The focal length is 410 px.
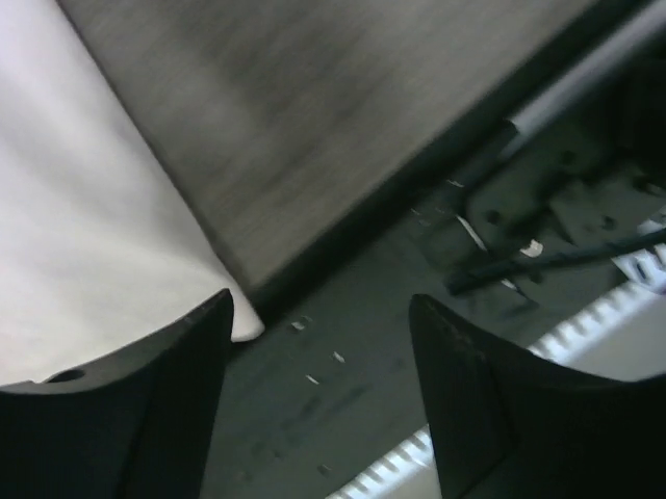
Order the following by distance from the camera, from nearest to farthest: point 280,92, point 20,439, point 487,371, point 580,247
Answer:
point 20,439 < point 487,371 < point 280,92 < point 580,247

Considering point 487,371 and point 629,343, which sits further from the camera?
point 629,343

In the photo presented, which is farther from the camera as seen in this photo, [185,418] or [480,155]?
[480,155]

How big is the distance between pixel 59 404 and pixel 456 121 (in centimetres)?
16.7

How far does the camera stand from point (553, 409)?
58 mm

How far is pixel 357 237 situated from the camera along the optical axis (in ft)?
0.61

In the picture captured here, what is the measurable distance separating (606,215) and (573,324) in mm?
66

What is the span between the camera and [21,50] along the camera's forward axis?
146 mm

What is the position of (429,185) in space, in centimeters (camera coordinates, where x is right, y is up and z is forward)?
(4.3, 3.0, 18.3)

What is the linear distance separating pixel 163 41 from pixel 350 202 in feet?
0.31

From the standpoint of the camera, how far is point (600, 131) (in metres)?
0.18

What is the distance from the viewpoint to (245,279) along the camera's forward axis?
0.19 meters

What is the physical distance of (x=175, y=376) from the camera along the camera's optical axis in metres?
0.09

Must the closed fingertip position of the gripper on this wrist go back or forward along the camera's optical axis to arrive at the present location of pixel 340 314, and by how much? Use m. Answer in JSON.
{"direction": "forward", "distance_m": 0.048}

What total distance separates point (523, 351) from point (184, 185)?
0.14 metres

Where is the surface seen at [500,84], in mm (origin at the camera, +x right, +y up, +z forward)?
(70, 70, 170)

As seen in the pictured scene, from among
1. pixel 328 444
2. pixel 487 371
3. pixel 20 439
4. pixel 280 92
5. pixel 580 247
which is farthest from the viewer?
pixel 328 444

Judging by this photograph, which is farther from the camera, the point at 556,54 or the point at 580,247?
the point at 580,247

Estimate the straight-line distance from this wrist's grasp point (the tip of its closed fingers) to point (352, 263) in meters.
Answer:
0.04

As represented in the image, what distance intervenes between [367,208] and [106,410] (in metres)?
0.14

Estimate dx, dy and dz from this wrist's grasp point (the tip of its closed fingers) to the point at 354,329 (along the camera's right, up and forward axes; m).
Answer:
(0.013, -0.020, 0.052)

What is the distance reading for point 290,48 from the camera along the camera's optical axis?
0.514 ft

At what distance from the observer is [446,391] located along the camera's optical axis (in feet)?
0.35

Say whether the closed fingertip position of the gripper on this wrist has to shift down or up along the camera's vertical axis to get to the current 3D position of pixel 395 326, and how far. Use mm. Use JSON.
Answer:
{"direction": "down", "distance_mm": 19}

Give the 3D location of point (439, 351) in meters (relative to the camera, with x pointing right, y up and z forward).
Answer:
(0.029, -0.028, 0.114)

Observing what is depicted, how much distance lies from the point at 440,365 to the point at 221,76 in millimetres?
131

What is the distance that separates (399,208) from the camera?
0.605 ft
